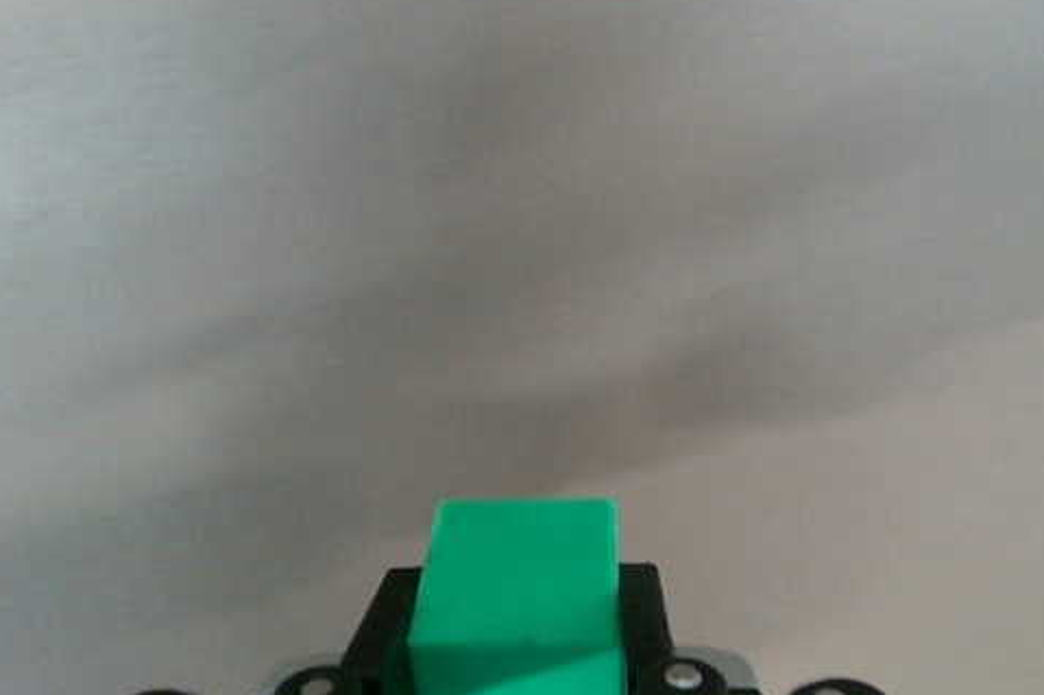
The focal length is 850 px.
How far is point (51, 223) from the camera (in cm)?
21.2
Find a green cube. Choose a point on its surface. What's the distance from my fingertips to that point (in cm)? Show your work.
Where the fingertips would meet: at (520, 608), depth ≈ 16.4 cm
Green cube: at (522, 628), depth ≈ 13.9 cm
Forward = object depth - fingertip depth = 13.9 - 16.4 = -2.5 cm
Right of the fingertips ≈ 0.2 cm
Down from the fingertips ≈ -0.6 cm
Distance = √(forward² + right² + down²) = √((-2.5)² + 0.2² + (-0.6)²) = 2.6 cm
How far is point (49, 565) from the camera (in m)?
0.26
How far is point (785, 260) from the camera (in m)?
0.21
